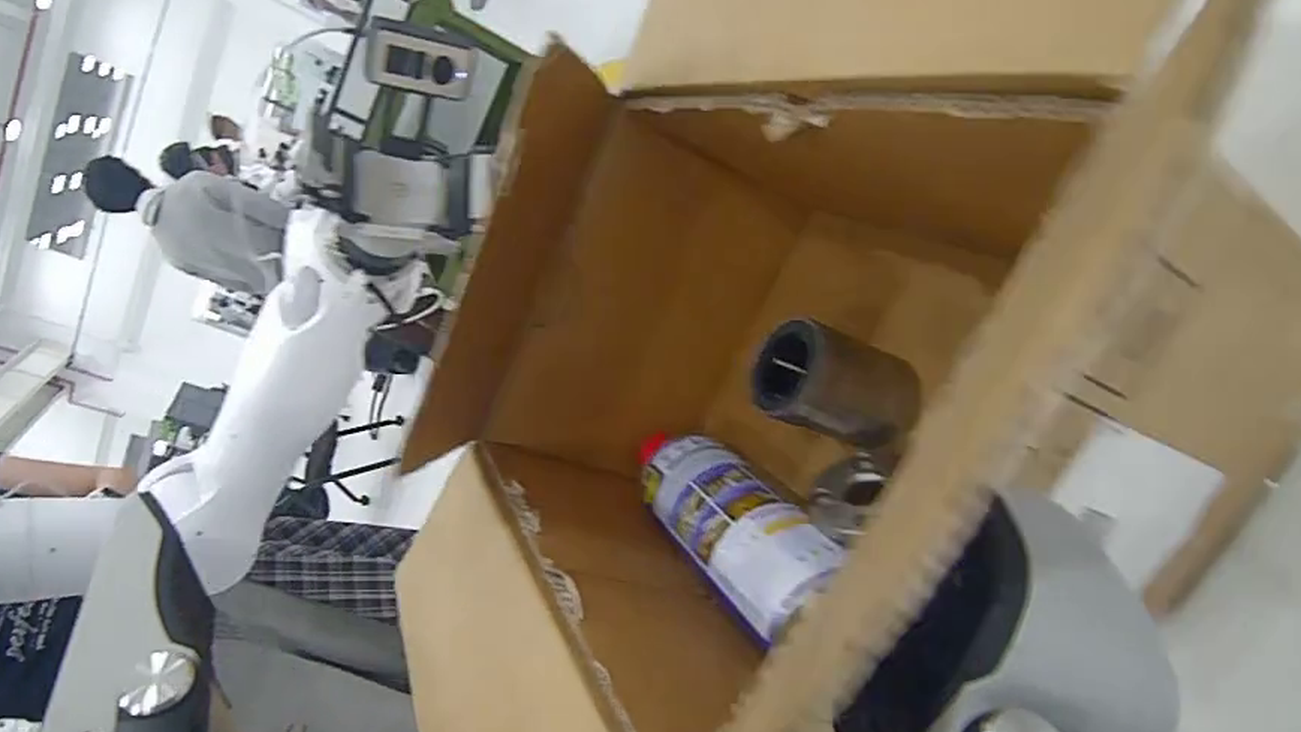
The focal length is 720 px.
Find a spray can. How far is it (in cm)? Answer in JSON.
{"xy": [765, 556], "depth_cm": 33.7}
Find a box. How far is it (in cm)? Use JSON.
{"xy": [931, 172], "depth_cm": 26.6}
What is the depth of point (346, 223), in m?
0.43
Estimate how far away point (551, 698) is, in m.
0.30
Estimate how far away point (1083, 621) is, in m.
0.07
